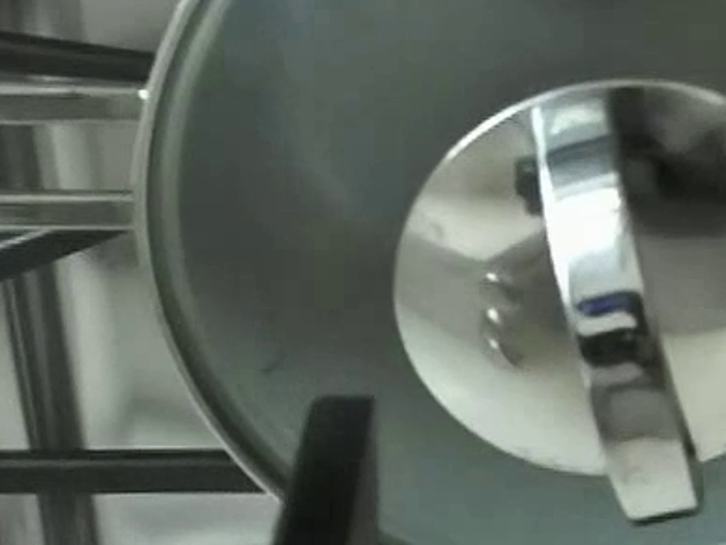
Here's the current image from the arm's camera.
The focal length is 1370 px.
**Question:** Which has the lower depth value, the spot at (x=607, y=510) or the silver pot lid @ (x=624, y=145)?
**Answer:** The closer one is the silver pot lid @ (x=624, y=145).

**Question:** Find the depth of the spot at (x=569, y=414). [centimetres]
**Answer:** 23.8 centimetres, roughly.

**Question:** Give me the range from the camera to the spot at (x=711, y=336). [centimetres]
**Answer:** Somewhere near 23.4 centimetres.

